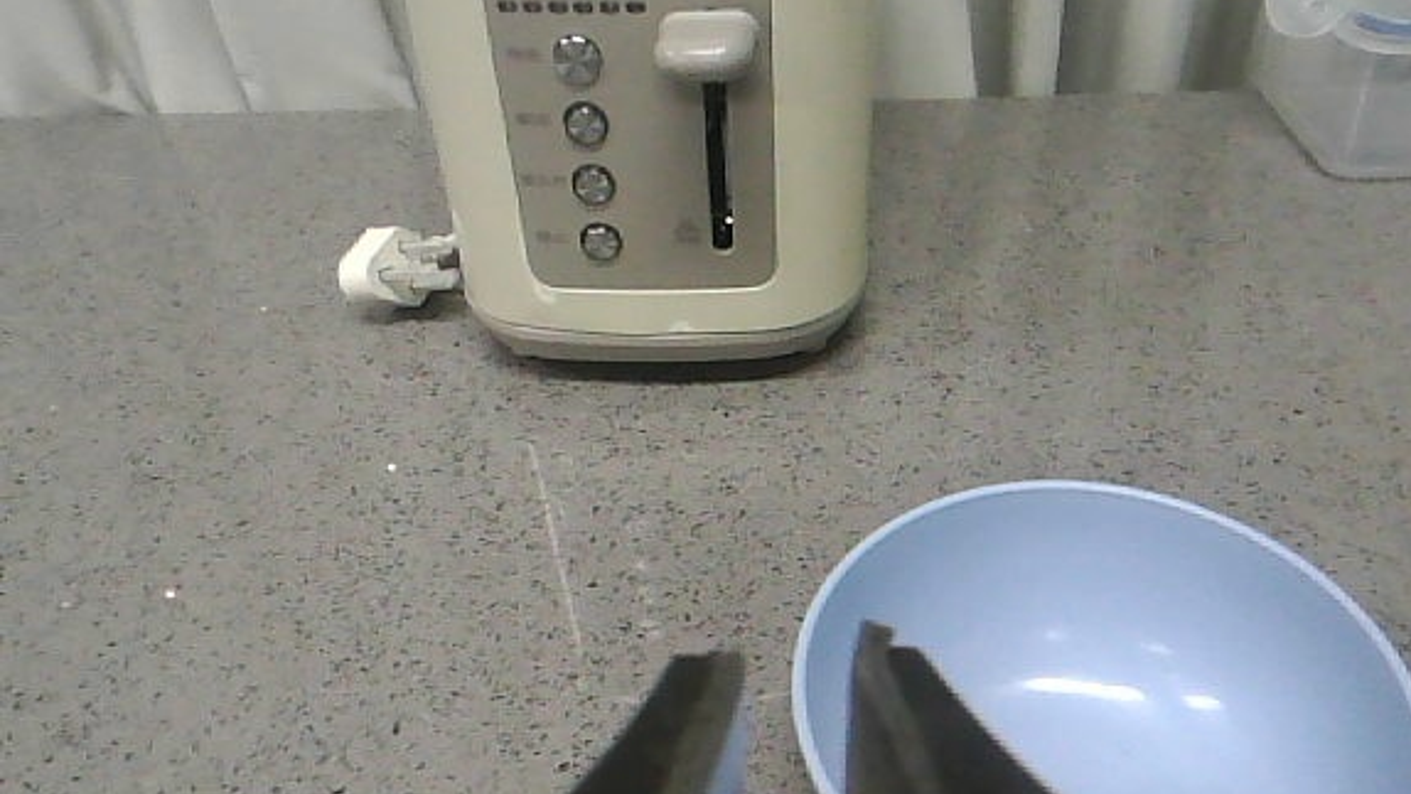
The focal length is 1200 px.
[request] I'd like to know the width of the white plug @ (396, 269). (in cm) Use a full sentence.
[reply] The width across the white plug @ (396, 269) works out to 3.8 centimetres.
[request] Which of these two is further from the camera: the blue bowl @ (1176, 674), the white plug @ (396, 269)? Use a full sentence.
[reply] Between the blue bowl @ (1176, 674) and the white plug @ (396, 269), the more distant from the lens is the white plug.
[request] Estimate the distance that separates the blue bowl @ (1176, 674) and the white plug @ (396, 269). (in cm) Reply in plain English.
[reply] Straight-line distance, the blue bowl @ (1176, 674) to the white plug @ (396, 269): 31.9 centimetres.
